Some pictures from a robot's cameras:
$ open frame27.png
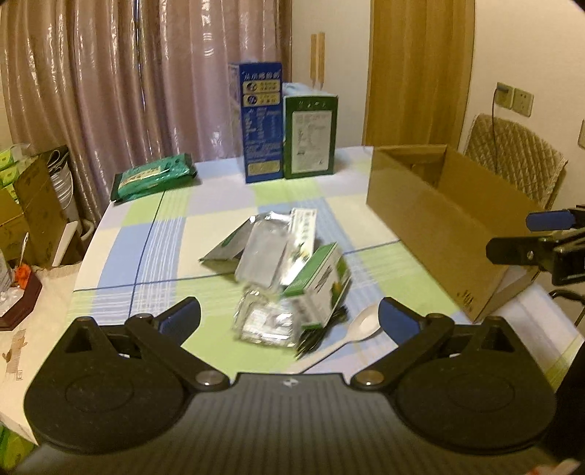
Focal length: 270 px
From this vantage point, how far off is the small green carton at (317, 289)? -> The depth is 30.2cm.
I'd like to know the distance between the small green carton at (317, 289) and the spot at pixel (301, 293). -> It's about 2.2cm.
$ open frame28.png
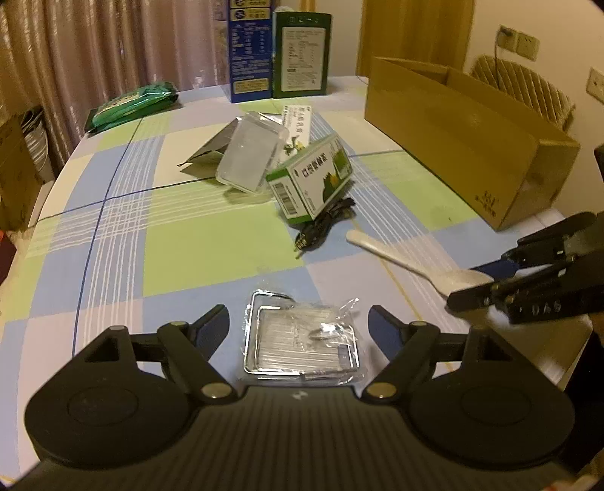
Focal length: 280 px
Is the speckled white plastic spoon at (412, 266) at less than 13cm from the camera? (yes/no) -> no
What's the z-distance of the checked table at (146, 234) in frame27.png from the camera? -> About 47.1cm.
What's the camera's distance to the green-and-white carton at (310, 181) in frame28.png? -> I'd estimate 26.4cm.
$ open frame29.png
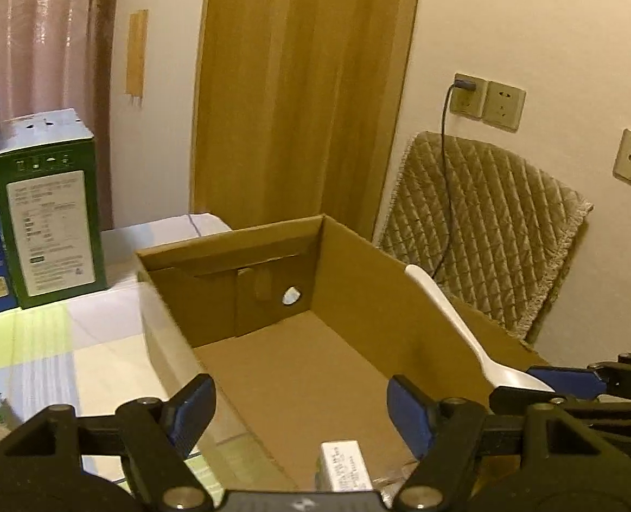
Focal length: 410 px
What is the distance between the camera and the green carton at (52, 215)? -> Roughly 38.9cm from the viewpoint.
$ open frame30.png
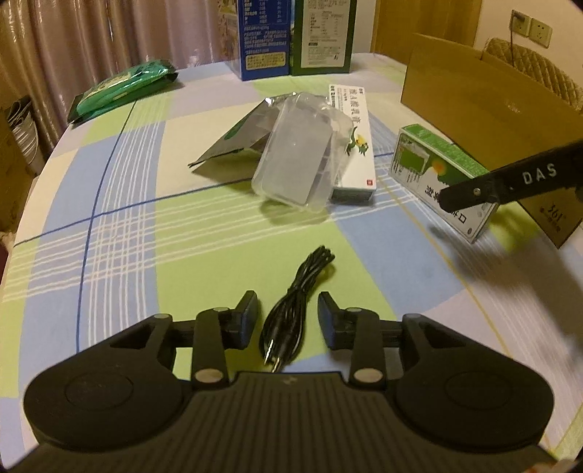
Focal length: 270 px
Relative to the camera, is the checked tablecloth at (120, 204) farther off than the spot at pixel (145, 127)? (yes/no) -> no
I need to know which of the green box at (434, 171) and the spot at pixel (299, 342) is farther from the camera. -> The green box at (434, 171) is the farther one.
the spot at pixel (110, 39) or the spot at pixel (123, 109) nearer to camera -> The spot at pixel (123, 109), by the look of it.
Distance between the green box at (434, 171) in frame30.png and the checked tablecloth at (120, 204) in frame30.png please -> Just about 29.4cm.
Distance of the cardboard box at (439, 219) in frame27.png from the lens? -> It's 35.0cm away.
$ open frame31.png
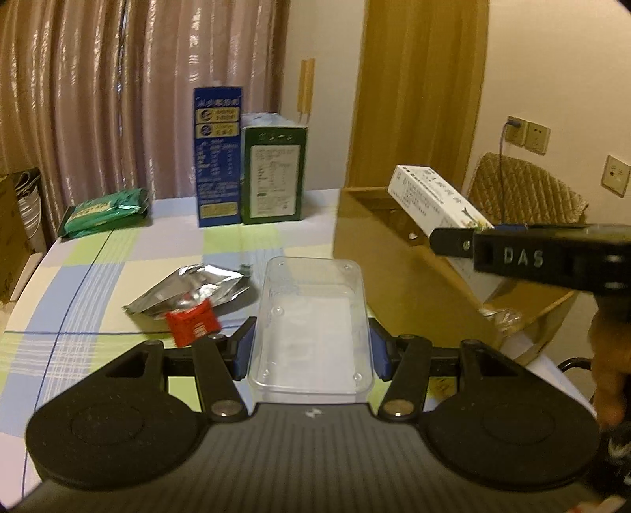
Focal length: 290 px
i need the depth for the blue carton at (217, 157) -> Close to 50.9cm.
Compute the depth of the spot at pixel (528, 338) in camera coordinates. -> The camera is 22.7cm from the spot at pixel (528, 338).
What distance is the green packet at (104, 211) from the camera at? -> I'd say 49.9cm.
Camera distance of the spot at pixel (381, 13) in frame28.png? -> I'd estimate 60.8cm.
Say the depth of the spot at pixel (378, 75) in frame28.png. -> 41.1cm or so.
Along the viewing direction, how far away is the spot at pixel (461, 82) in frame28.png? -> Looks like 44.8cm.
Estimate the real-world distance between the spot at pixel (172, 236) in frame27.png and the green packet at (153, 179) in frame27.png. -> Roughly 19.7cm.
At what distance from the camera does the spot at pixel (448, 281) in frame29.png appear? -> 80.9cm from the camera.
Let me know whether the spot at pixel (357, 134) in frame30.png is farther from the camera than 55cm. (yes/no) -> no
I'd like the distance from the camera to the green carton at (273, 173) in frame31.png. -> Close to 55.7cm.
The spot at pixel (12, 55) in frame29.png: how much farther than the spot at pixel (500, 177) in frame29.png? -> Approximately 19.5cm.
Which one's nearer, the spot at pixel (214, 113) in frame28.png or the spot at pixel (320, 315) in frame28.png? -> The spot at pixel (320, 315) in frame28.png, I think.
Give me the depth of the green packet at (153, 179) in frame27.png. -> Its depth is about 57.3cm.
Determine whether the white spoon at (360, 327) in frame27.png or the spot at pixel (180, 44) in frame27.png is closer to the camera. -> The white spoon at (360, 327) in frame27.png, it seems.
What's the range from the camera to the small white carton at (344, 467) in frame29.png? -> I'd say 23.3cm.
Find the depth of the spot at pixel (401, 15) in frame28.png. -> Somewhere near 62.6cm.
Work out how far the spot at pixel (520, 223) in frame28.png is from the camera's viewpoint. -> That's 30.4cm.
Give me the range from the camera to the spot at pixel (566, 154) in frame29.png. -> I'd estimate 63.0cm.
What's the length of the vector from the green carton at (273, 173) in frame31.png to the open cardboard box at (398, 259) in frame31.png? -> About 33.2cm.
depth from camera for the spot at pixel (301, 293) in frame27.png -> Roughly 29.0cm from the viewpoint.
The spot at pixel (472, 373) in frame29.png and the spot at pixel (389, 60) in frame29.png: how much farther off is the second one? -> 50.7cm.
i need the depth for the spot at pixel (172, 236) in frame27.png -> About 46.9cm.
